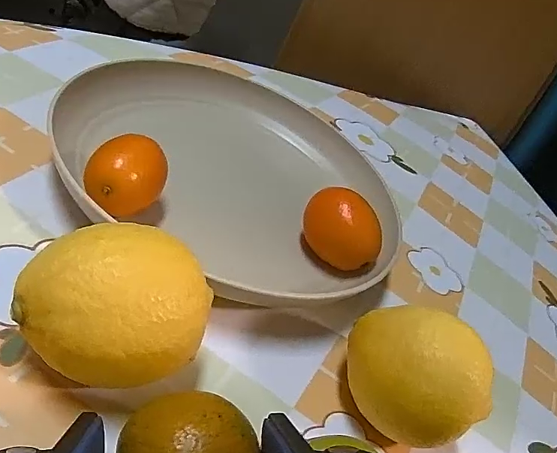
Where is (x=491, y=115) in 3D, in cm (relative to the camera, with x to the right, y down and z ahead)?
(27.8, -14.7, 68.1)

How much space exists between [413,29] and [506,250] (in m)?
0.331

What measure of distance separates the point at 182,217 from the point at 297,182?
91mm

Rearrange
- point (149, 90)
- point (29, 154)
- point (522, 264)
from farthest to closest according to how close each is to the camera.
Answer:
point (522, 264)
point (149, 90)
point (29, 154)

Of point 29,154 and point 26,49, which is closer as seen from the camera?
point 29,154

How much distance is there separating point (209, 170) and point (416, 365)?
0.534 feet

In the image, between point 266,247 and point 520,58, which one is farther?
point 520,58

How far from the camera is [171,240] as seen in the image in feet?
0.621

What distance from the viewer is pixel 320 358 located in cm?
24.8

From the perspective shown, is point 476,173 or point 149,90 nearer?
point 149,90

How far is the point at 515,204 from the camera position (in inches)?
19.85

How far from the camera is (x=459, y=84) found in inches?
26.20

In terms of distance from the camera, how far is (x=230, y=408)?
15.1 cm

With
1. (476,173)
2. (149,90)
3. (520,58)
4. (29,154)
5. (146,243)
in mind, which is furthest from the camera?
(520,58)

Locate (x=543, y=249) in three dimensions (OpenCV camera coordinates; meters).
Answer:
(0.239, 0.014, 0.463)

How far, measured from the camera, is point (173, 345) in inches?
6.83

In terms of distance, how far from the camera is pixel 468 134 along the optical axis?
23.91 inches

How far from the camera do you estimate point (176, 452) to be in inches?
5.25

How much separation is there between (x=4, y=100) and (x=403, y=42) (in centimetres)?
49.4

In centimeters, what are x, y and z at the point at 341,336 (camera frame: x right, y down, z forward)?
(3.1, 5.2, 26.6)

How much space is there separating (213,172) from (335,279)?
0.294 ft

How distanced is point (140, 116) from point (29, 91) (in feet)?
0.236

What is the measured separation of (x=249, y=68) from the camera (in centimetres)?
47.0
